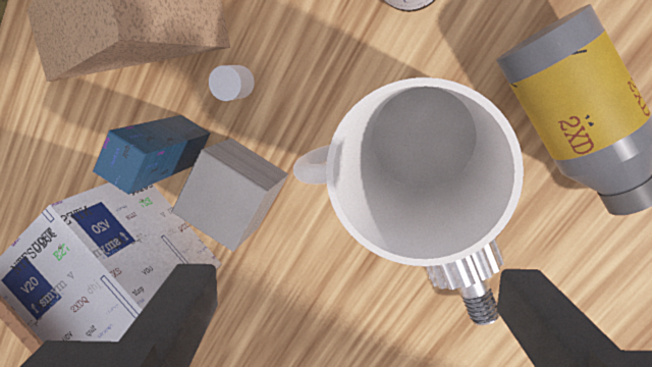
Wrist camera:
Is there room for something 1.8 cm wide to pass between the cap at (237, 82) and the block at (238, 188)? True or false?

True

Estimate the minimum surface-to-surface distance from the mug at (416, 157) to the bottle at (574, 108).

2.1 cm

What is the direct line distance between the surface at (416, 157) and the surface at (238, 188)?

11.7 cm

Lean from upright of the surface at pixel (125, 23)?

0°

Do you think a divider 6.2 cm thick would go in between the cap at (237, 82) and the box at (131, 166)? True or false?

False

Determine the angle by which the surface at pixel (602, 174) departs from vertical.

48°

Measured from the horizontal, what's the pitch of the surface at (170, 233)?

90°

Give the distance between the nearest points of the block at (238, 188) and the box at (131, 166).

1.5 cm

